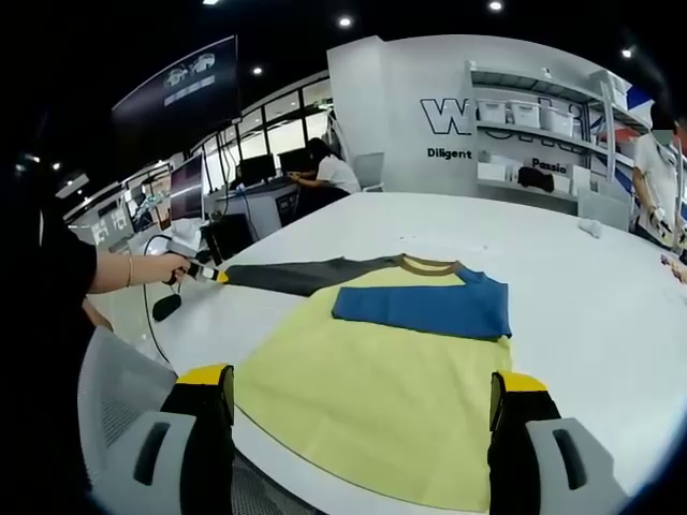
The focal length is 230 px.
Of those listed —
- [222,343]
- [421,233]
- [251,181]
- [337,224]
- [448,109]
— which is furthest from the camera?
[251,181]

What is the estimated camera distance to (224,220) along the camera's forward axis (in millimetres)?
2360

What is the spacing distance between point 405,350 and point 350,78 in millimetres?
2951

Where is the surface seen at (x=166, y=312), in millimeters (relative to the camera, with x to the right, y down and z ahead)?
(-477, 110, 412)

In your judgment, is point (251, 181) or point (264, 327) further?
point (251, 181)

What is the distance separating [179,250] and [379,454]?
0.489 meters

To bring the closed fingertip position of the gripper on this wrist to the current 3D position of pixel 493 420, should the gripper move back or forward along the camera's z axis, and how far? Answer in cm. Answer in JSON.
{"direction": "back", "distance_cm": 5.8}

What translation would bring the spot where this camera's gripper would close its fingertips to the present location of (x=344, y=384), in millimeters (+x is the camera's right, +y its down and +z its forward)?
(-27, 86, 123)

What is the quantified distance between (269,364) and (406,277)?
293 mm

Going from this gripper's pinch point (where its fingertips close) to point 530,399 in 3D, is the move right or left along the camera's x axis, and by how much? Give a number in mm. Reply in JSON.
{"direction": "right", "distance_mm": 61}

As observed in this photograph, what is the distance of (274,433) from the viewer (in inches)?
7.58

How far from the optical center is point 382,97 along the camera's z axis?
6.599 ft

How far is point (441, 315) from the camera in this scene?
12.89 inches

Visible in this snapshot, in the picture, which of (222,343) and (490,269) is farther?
(490,269)

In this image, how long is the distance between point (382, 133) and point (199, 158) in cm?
222.8

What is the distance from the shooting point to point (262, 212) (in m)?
2.239

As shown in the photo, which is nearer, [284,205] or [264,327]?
[264,327]

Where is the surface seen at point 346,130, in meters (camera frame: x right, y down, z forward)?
(-0.127, -1.669, 2.353)

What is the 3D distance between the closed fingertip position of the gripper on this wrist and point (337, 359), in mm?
176

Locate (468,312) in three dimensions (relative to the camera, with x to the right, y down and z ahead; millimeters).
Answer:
(176, 69, 322)

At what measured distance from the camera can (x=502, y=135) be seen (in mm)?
1818

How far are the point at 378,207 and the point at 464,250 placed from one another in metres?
0.491

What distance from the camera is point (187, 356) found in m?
0.298

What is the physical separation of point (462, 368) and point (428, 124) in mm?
2741

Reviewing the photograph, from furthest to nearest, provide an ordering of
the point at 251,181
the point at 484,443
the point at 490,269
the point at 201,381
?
the point at 251,181 > the point at 490,269 > the point at 484,443 > the point at 201,381

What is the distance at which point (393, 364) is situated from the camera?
26.9cm

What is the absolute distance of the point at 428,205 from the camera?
0.888m
